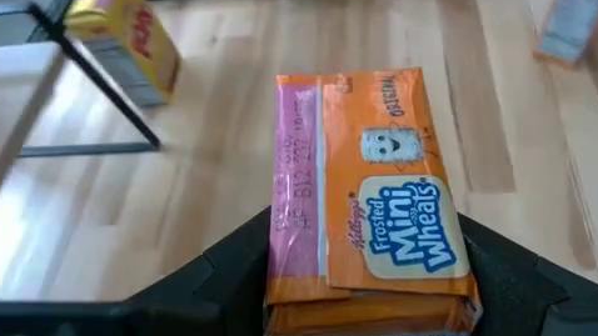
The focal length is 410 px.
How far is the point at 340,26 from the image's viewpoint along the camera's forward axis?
468 millimetres

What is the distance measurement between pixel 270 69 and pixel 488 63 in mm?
232

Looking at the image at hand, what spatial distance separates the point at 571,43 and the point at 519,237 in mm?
191

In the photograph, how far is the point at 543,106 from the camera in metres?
0.36

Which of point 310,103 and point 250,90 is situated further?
point 250,90

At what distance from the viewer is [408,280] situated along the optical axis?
0.245 ft

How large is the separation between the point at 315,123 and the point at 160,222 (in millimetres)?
318

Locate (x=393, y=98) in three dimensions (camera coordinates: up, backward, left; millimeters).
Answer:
(18, -103, -24)

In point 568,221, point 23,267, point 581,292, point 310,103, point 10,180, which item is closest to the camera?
point 581,292

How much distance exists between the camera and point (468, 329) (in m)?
0.08

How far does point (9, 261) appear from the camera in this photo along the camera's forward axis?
400 millimetres

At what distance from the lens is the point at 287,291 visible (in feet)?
0.25

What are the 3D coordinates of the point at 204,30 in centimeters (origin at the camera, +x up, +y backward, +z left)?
(17.5, -51.5, 11.9)

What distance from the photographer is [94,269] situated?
1.232 feet

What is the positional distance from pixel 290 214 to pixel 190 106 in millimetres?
391

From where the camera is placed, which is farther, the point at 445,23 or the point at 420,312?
the point at 445,23

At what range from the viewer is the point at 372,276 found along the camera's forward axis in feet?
0.25

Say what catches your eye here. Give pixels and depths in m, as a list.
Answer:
- held orange box (369, 215): 0.083 m
